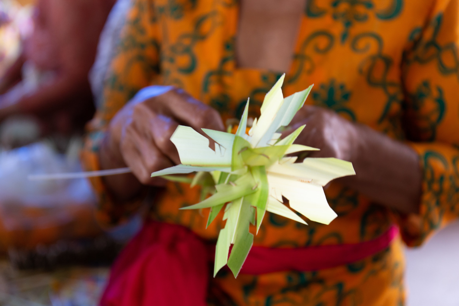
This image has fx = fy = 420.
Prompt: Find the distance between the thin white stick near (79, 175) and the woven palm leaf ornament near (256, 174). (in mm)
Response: roughly 186 millimeters

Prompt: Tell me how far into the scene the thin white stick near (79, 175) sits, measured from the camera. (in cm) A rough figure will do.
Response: About 40 centimeters from the camera.

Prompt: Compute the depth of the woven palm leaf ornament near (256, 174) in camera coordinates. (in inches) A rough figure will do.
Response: About 12 inches from the camera.

